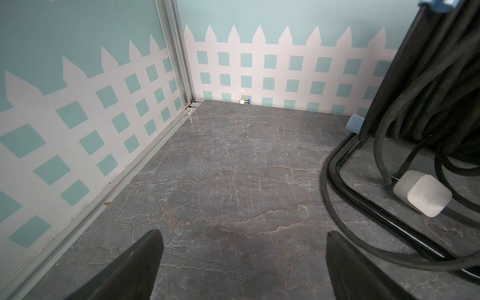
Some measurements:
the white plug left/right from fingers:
Right by 210 mm.
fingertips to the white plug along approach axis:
87 mm.
